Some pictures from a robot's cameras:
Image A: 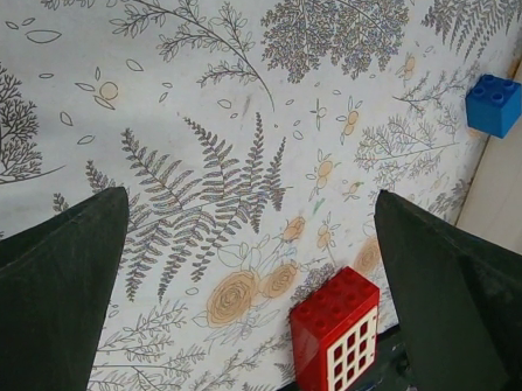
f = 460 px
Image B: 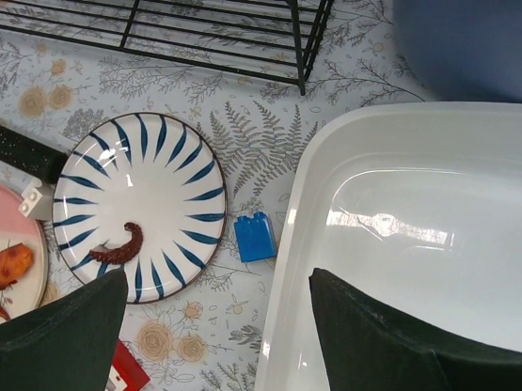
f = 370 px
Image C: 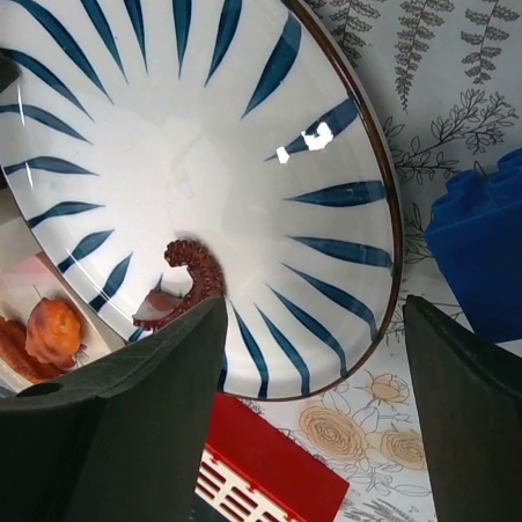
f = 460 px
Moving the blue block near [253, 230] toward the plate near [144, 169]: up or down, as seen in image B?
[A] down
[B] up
[B]
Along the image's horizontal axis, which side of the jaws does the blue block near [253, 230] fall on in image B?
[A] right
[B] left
[A]
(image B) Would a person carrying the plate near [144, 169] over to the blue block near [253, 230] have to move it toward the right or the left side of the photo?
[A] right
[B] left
[A]
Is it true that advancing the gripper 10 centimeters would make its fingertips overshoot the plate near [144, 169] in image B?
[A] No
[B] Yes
[A]
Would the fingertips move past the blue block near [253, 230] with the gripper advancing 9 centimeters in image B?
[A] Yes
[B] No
[B]
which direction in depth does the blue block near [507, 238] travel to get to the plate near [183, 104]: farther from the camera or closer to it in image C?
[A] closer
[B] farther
[B]
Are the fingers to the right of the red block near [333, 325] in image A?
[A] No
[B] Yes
[A]
